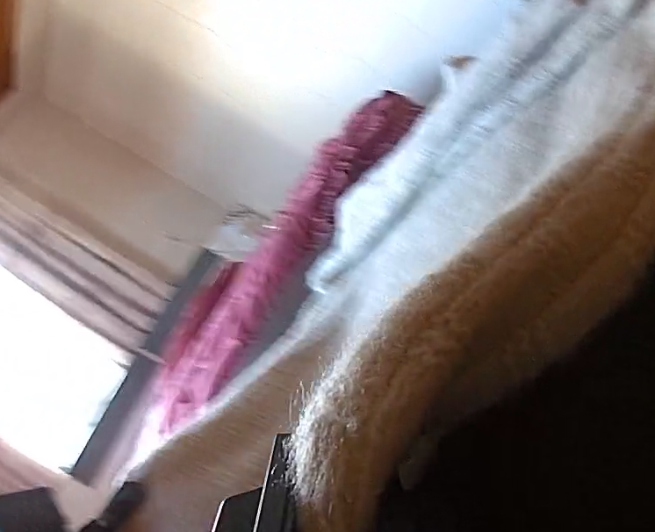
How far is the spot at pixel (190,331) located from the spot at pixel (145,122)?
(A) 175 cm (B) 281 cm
(A) 175 cm

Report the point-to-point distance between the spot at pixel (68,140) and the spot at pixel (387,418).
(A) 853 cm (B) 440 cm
(B) 440 cm

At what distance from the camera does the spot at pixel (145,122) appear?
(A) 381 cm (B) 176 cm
(A) 381 cm

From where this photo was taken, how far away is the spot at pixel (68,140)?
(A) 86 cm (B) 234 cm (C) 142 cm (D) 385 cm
(D) 385 cm

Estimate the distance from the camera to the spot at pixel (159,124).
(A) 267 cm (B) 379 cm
(B) 379 cm

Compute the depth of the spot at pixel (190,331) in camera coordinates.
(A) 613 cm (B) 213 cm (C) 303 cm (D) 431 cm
(C) 303 cm

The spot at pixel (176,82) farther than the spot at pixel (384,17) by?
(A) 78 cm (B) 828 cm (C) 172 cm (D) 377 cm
(A) 78 cm

